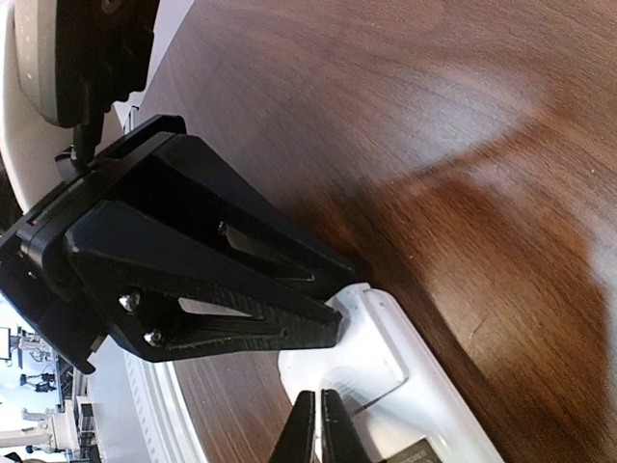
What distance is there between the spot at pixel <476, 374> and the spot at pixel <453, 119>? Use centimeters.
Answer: ~8.1 centimeters
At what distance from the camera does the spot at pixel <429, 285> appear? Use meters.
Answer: ~0.097 meters
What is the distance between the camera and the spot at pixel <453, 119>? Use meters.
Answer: ~0.098 meters
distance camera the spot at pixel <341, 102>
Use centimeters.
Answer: ~13.7 centimeters
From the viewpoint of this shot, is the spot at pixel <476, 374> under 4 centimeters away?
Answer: No
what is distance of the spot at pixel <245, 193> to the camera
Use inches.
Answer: ~4.1 inches
